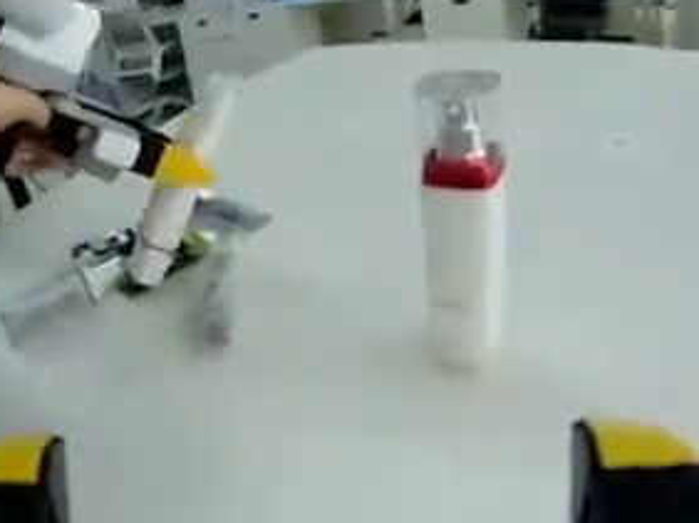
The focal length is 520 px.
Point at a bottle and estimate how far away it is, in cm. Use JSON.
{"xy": [462, 152], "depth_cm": 23.5}
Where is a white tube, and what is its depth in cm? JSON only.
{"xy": [169, 206], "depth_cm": 38.7}
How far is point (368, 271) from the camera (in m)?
0.393
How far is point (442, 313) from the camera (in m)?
0.274
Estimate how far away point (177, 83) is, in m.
3.513
